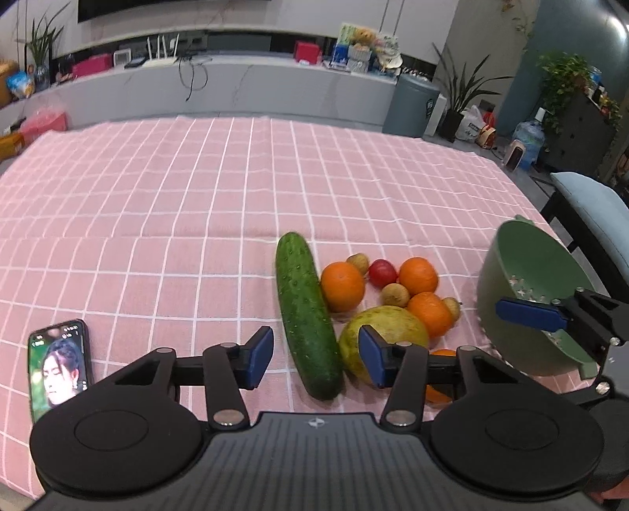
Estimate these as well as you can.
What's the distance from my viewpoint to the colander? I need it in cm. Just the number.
31.1
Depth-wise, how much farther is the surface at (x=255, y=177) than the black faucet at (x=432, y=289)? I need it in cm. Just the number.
black faucet not found
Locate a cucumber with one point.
(x=305, y=315)
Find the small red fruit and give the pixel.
(x=381, y=272)
